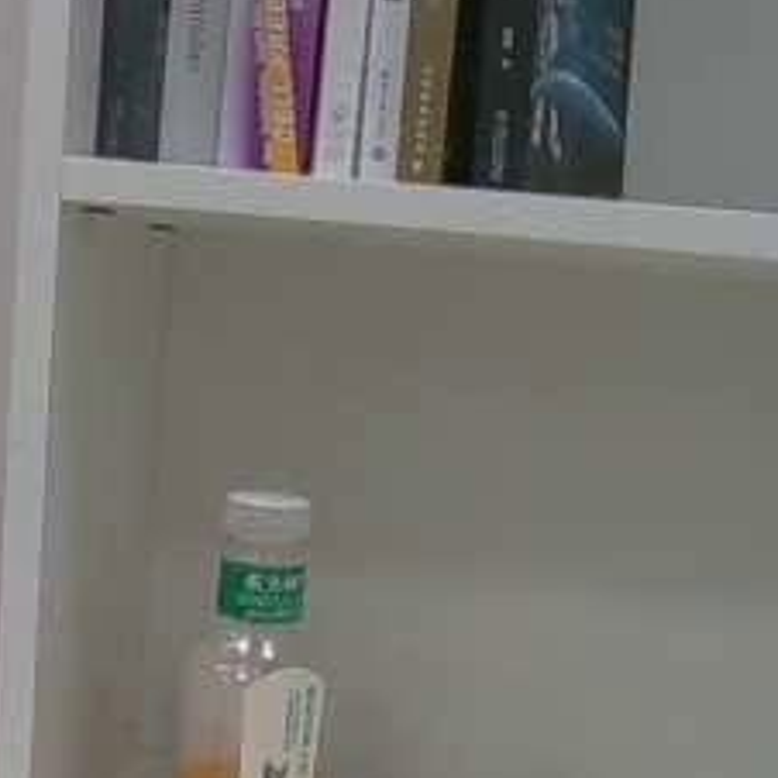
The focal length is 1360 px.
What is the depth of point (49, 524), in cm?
61.8
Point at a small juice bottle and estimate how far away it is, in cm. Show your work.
Position in the image: (249, 700)
Endpoints: (184, 702), (321, 712)
Size in the image = √((321 - 184)² + (712 - 702)²) = 137 px
Real size ≈ 6.5 cm
Depth = focal length × real size / size in the image = 1360 × 6.5 / 137 = 64.5 cm
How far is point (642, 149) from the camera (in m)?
0.764
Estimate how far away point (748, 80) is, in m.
0.750
